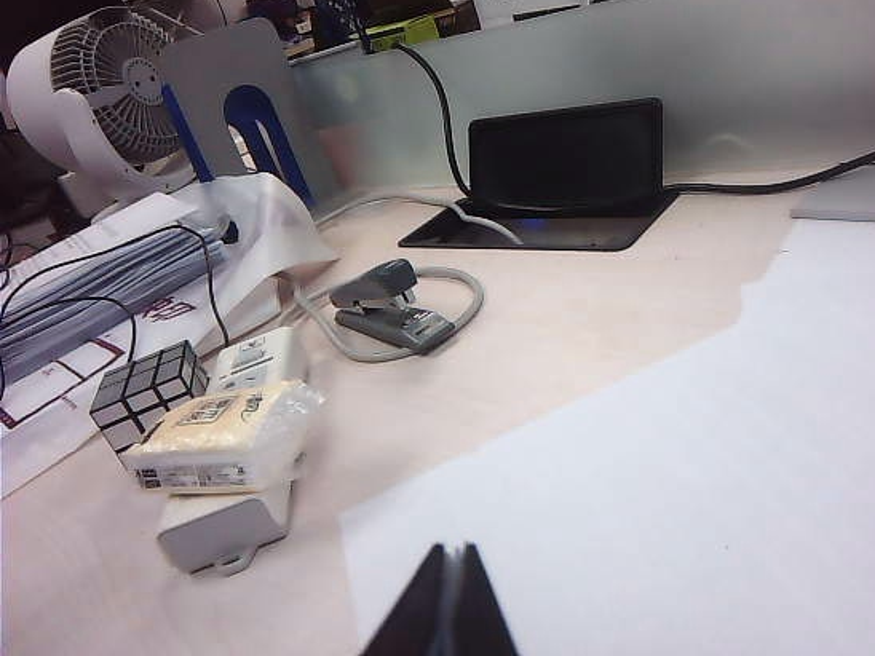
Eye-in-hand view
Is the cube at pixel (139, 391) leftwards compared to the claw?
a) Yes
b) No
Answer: a
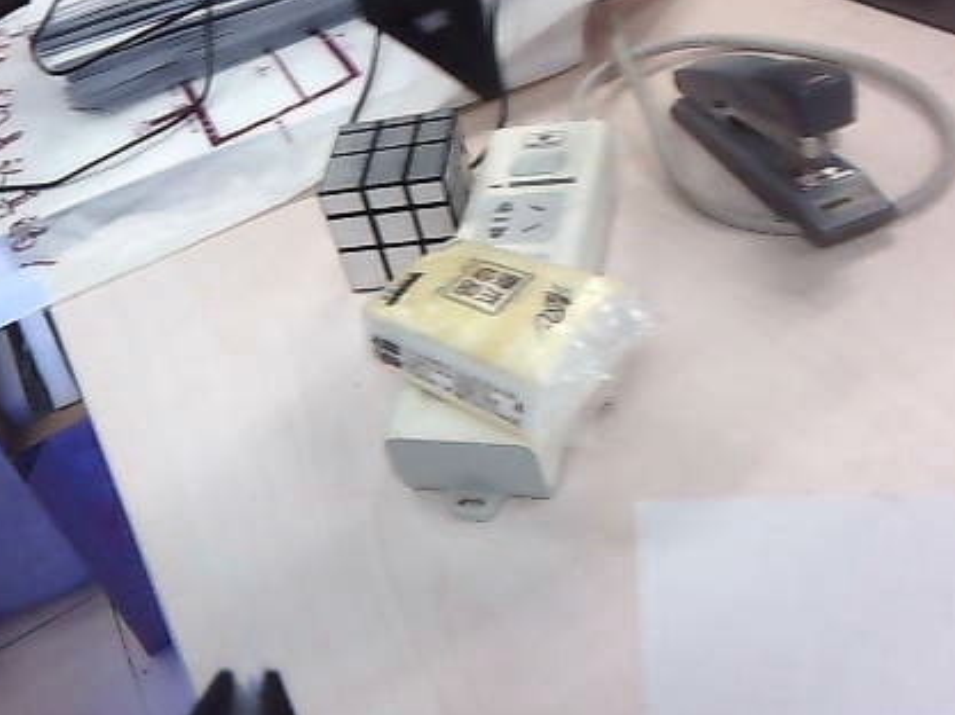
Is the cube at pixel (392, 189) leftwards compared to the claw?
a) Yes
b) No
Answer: b
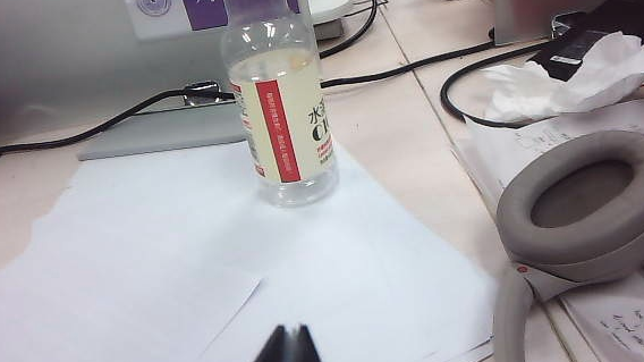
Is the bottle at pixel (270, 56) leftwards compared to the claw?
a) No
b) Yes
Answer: b
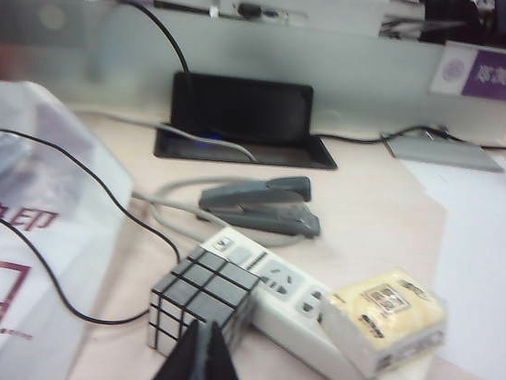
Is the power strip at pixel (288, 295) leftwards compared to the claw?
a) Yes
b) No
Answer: b
